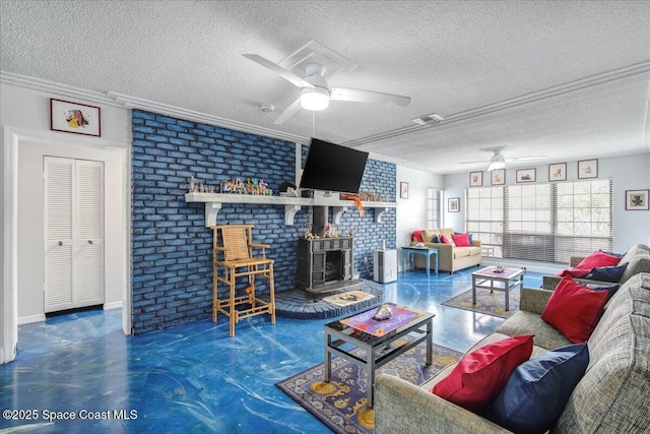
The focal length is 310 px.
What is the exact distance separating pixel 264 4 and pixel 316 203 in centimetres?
317

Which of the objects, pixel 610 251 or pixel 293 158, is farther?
pixel 610 251

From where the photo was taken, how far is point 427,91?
2.96 meters

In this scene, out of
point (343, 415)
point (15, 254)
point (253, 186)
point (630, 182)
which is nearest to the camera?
point (343, 415)

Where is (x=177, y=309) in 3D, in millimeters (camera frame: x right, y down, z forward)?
(-1732, 1083, 3596)

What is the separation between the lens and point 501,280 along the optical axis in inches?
159

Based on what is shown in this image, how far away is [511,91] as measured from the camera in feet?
9.67

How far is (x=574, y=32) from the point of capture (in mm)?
1970

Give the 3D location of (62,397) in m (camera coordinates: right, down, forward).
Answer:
(-1.90, 1.31, 2.22)

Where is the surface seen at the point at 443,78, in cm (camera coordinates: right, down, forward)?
(103, -120, 268)

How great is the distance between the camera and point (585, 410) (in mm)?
944

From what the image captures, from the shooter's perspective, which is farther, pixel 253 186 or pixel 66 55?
pixel 253 186

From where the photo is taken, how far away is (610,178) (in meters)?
5.90

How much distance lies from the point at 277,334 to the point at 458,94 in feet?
10.1

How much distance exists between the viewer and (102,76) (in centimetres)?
262

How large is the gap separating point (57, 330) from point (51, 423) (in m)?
1.95

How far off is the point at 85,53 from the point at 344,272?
13.3 feet

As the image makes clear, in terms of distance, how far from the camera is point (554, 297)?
8.02ft

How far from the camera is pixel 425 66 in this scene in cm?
245

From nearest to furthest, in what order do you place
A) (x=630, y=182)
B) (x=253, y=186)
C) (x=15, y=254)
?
(x=15, y=254), (x=253, y=186), (x=630, y=182)

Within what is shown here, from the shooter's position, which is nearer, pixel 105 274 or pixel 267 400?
pixel 267 400

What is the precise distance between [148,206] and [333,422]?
9.37 feet

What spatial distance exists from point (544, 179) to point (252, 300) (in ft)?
21.7
